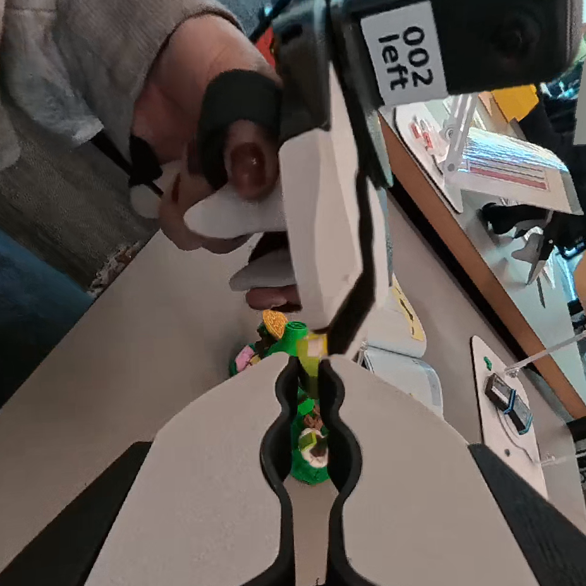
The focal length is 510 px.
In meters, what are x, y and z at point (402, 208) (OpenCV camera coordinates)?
(0.159, -0.109, 0.756)

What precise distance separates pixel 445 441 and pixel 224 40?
0.599 ft

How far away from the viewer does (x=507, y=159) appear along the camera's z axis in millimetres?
864

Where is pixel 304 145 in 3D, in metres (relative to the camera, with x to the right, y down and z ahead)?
(0.004, -0.039, 0.156)

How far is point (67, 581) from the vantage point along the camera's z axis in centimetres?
6.5

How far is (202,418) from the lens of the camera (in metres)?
0.100

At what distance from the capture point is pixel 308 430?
32.7 centimetres

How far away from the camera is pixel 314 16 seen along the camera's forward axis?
17.6 cm

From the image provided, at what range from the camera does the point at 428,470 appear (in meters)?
0.084

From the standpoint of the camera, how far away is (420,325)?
22.47 inches

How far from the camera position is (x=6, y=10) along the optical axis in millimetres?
239
